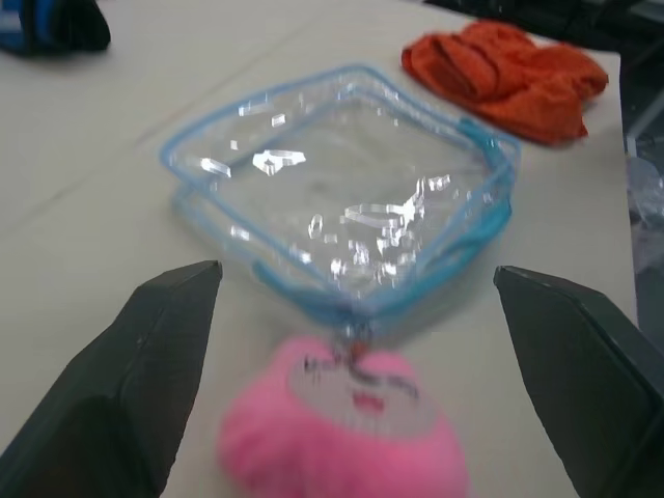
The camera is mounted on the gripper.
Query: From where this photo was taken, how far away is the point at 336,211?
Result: 0.300 metres.
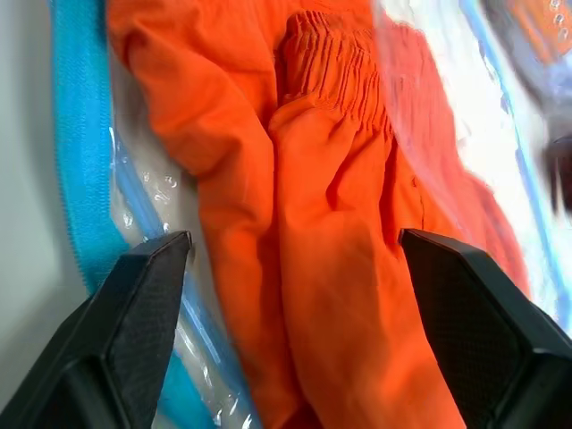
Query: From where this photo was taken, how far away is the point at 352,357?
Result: 0.096 metres.
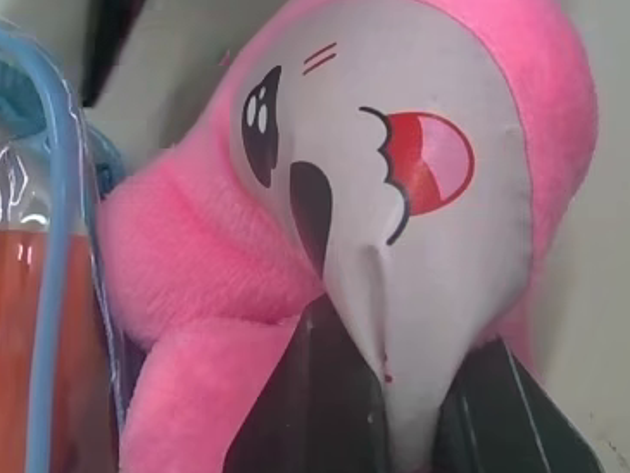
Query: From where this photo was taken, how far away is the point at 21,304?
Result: 0.130 metres.
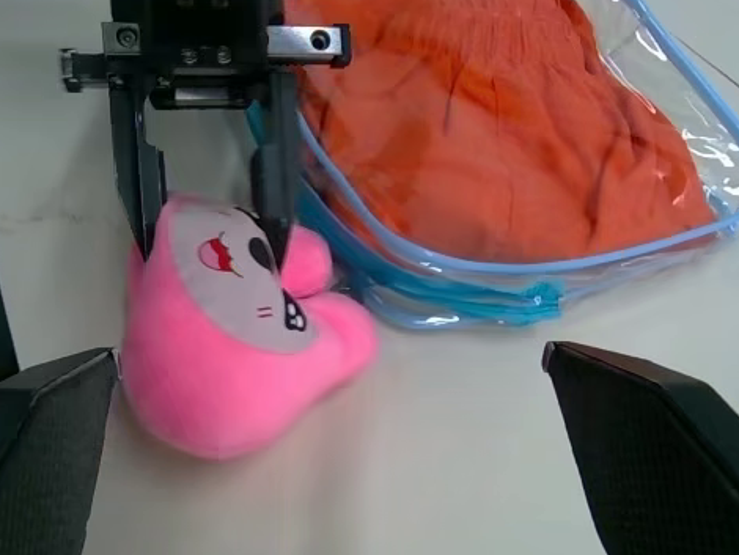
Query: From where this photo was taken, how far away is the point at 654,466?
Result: 0.075 metres.
